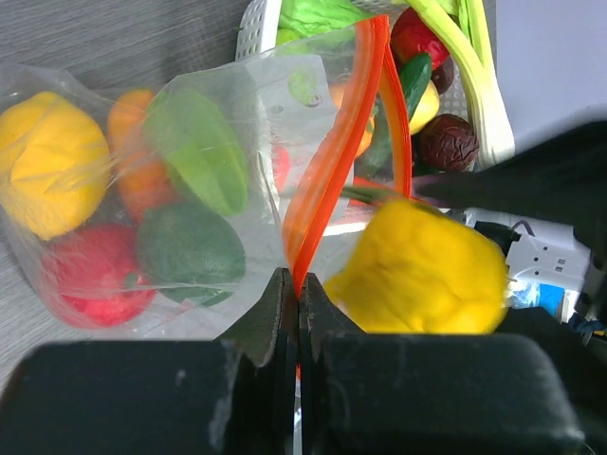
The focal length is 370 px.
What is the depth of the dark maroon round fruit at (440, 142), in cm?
41.4
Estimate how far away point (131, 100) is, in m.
0.284
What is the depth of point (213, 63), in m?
0.325
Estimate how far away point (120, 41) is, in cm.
27.5
